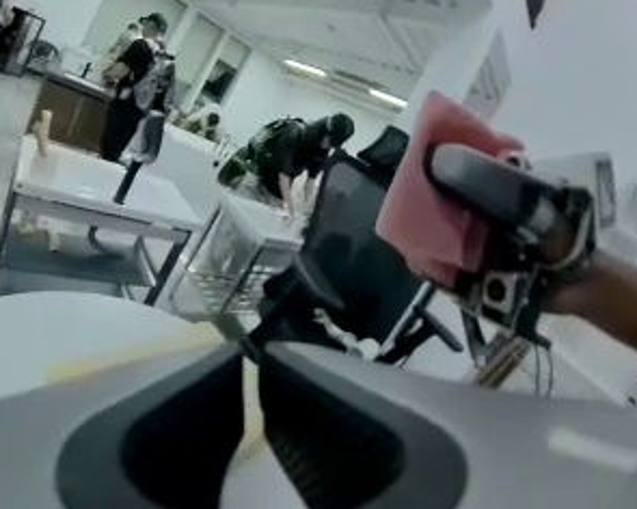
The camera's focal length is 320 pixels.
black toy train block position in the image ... not visible
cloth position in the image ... 428,208
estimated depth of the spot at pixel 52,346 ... 0.30 metres
